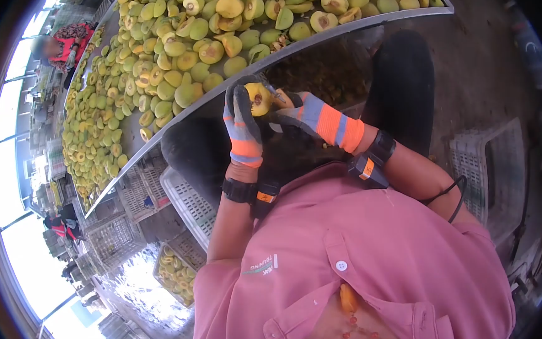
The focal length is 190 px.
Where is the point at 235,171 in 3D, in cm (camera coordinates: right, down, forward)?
(-5.8, 0.3, 31.5)

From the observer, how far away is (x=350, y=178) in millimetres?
297

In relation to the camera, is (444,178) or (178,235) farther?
(178,235)

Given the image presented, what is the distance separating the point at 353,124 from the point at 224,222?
278mm

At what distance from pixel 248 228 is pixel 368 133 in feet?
0.890

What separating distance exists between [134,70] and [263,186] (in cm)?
58.5

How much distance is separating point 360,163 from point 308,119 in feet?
0.316

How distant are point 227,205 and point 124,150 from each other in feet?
2.247

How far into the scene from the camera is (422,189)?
0.759 feet

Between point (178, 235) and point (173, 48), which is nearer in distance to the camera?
point (173, 48)

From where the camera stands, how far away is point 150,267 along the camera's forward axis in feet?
5.236

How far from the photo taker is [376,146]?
25.4 centimetres

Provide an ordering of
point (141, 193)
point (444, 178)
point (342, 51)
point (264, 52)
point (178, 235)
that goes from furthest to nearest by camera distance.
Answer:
point (141, 193), point (178, 235), point (342, 51), point (264, 52), point (444, 178)

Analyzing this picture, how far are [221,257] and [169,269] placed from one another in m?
0.876

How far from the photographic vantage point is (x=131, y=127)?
0.598 meters

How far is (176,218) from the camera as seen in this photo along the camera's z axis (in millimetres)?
1225

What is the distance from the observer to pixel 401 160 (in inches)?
9.66

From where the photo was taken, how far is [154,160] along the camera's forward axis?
899 mm

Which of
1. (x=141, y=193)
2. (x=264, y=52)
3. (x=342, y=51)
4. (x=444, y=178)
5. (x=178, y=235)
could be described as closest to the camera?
(x=444, y=178)

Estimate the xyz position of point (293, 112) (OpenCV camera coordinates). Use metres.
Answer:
(0.033, -0.085, 0.277)

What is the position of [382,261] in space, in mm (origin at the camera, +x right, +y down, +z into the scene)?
(105, 87, 145)

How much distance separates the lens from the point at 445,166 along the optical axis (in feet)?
2.211

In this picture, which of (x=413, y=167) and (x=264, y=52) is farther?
(x=264, y=52)
